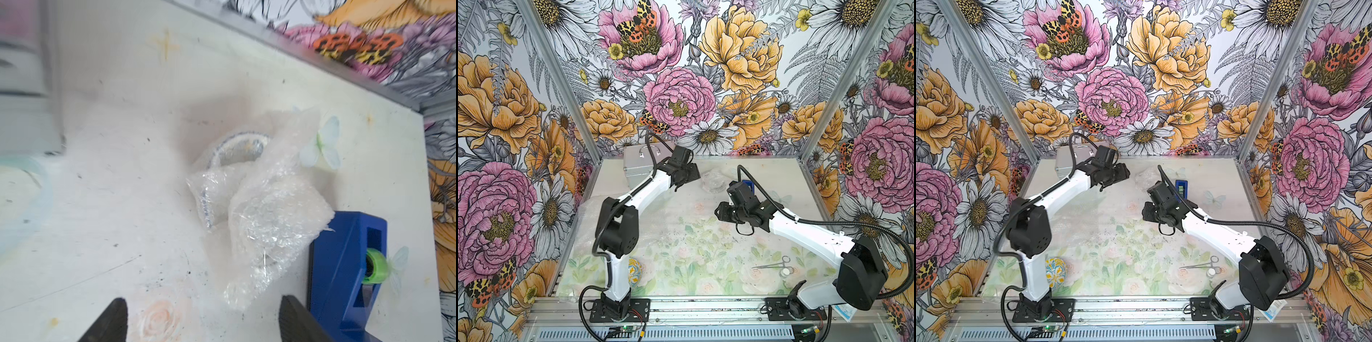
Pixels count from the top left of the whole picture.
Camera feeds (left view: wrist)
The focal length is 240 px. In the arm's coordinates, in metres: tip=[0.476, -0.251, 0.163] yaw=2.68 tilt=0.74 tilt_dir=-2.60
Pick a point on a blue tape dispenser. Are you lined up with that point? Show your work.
Blue tape dispenser: pixel (345, 275)
Where the gripper would land if lowered vertically: (138, 254)
Gap right in the image ≈ 0.223 m
Gap up in the image ≈ -0.032 m
Image right, in the arm's axes = (cos(yaw), sin(yaw)) = (cos(2.68), sin(2.68)) = (-0.895, 0.445)
Image up, in the arm's axes = (-sin(yaw), cos(yaw)) = (-0.445, -0.895)
Move = gap right · image right + gap up · image up = 0.223 · (-0.895, 0.445) + (-0.032) · (-0.445, -0.895) = (-0.185, 0.128) m
New position = tip + move = (0.476, -0.251) + (-0.185, 0.128) = (0.291, -0.123) m
Distance to move = √((-0.185)² + 0.128²) = 0.225 m
Lined up (within 0.02 m)? 0.225 ≥ 0.02, so no
